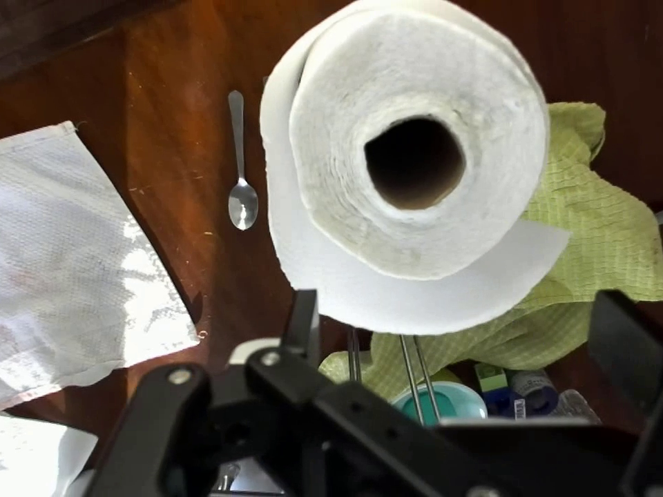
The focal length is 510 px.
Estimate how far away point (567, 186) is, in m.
0.469
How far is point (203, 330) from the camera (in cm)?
58.7
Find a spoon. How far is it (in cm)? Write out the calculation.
Pixel: (242, 206)
Edges: (242, 94), (243, 230)
Size in the image = √((243 - 242)² + (230 - 94)²) = 136 px
Actual size ≈ 13.4 cm
Depth = focal length · actual size / size in the image = 510 · 13.4 / 136 = 50.2 cm
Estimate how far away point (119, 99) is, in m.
0.471
